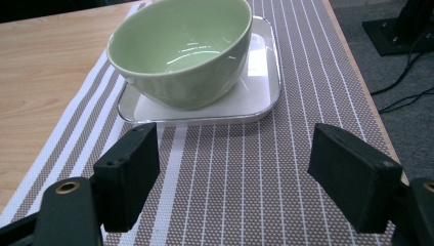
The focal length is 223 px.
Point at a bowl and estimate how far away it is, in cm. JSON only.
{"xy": [182, 50], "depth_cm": 24.4}
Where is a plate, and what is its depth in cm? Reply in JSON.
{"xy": [256, 92], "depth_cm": 20.9}
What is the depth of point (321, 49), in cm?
23.1
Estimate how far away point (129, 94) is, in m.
0.23
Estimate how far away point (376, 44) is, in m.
1.10
